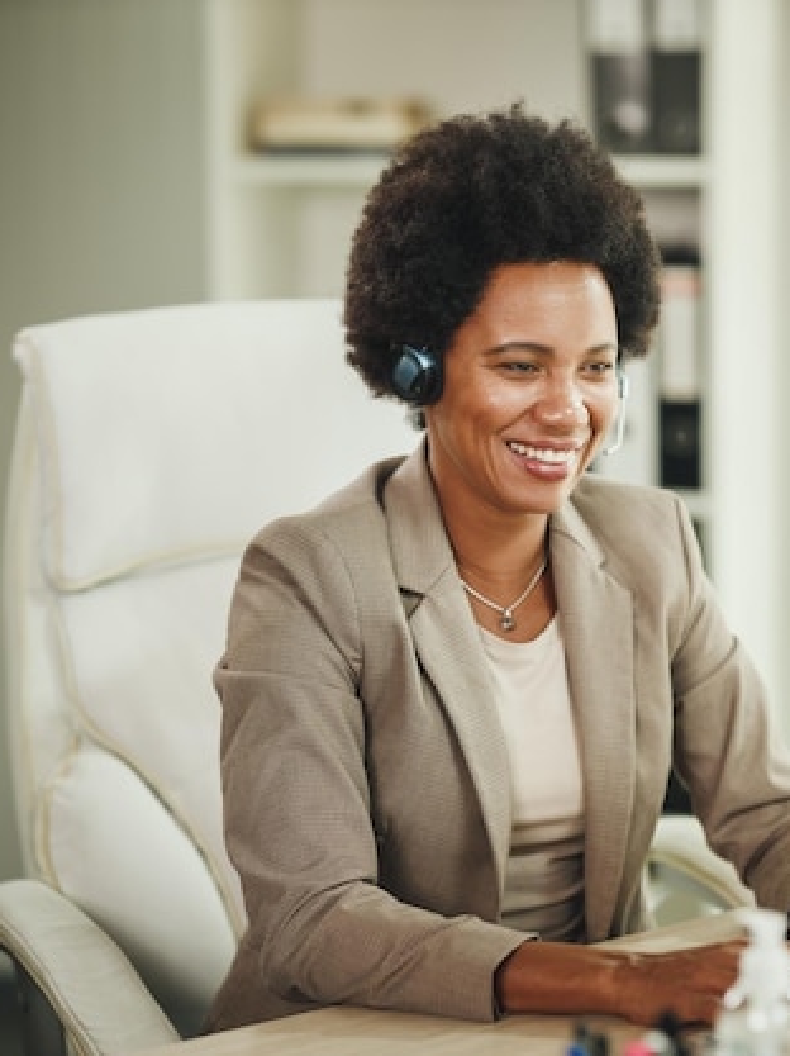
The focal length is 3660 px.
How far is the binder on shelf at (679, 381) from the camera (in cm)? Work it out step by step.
Edge pixels: (679, 244), (679, 489)
Physical span ≈ 27.8 cm
Span in the image = 489 − 244 = 245 px
Depth = focal length × physical span ÷ span in the image = 3660 × 27.8 ÷ 245 = 415.3 cm
